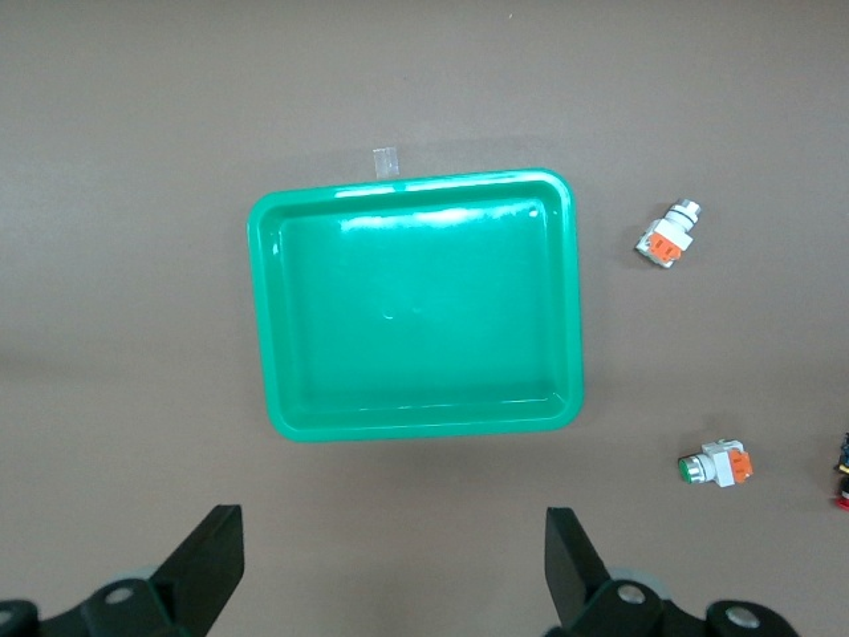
Give me the width of the green tray, please.
=> 12.9 inches
I'd like the distance from the camera to the green tray.
=> 21.7 inches
